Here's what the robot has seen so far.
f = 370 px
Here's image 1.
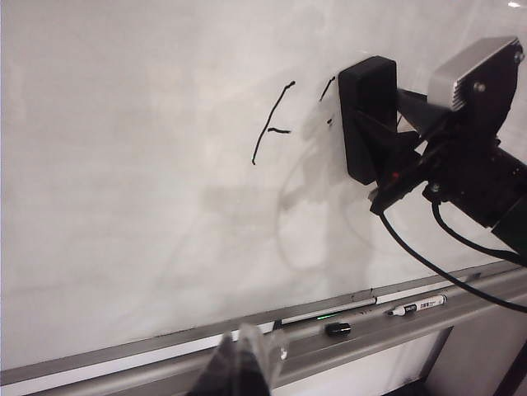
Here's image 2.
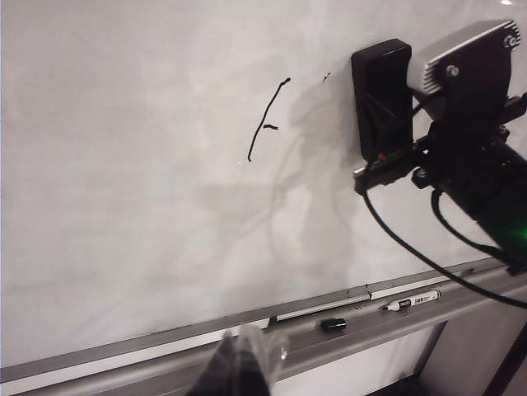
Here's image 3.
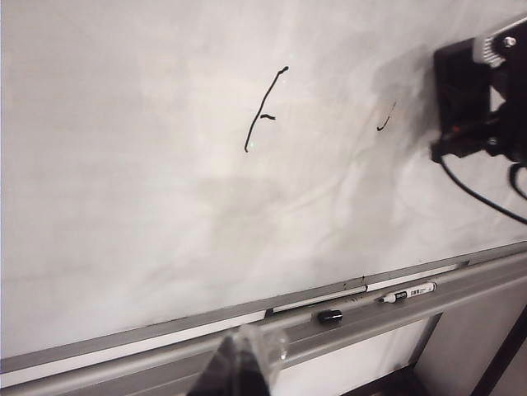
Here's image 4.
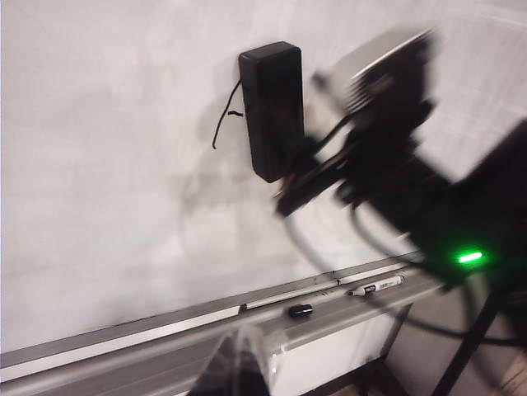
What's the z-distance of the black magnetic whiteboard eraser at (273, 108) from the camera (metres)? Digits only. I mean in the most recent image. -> 0.331
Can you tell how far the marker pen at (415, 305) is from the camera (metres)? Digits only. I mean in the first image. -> 0.610
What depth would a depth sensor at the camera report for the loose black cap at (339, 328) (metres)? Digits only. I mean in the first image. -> 0.528
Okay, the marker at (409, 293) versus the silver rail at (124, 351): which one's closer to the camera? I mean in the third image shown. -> silver rail
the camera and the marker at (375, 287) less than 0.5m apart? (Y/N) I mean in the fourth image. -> N
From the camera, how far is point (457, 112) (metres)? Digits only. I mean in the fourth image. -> 0.544
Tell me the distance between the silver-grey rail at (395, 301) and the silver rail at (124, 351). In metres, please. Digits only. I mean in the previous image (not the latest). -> 0.413
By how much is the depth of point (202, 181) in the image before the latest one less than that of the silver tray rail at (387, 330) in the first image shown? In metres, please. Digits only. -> 0.209
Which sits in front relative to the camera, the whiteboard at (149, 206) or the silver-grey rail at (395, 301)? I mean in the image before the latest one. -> whiteboard
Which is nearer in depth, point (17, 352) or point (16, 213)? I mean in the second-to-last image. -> point (16, 213)
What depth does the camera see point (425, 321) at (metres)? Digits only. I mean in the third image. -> 1.557
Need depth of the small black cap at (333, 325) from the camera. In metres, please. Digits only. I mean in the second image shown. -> 0.530
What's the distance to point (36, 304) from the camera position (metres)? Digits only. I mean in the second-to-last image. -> 0.329
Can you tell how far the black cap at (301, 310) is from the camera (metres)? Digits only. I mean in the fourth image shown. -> 0.540
